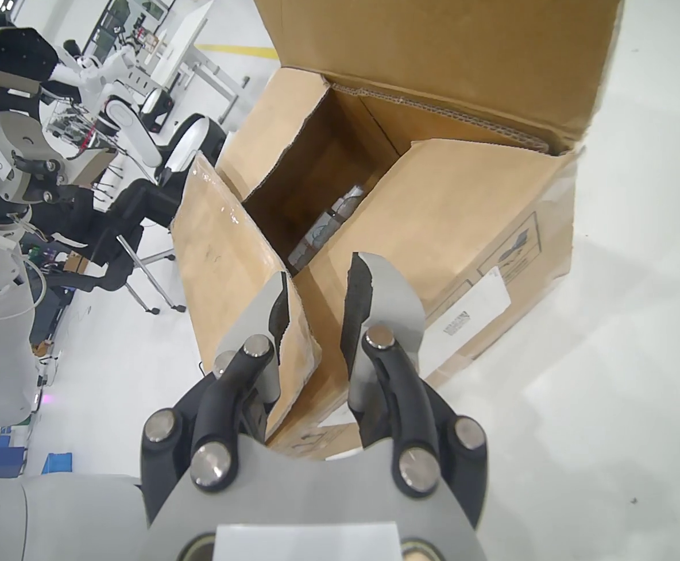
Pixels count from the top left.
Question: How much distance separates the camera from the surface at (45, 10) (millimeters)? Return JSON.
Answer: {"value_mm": 3614}

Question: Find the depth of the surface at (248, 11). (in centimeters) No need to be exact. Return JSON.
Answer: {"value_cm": 288}

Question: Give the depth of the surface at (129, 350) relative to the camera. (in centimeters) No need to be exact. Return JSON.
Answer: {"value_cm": 222}

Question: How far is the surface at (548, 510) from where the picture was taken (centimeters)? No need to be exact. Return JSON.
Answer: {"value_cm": 19}

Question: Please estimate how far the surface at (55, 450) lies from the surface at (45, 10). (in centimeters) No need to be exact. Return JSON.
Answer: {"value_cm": 683}

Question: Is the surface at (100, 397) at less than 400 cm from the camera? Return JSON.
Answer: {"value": true}

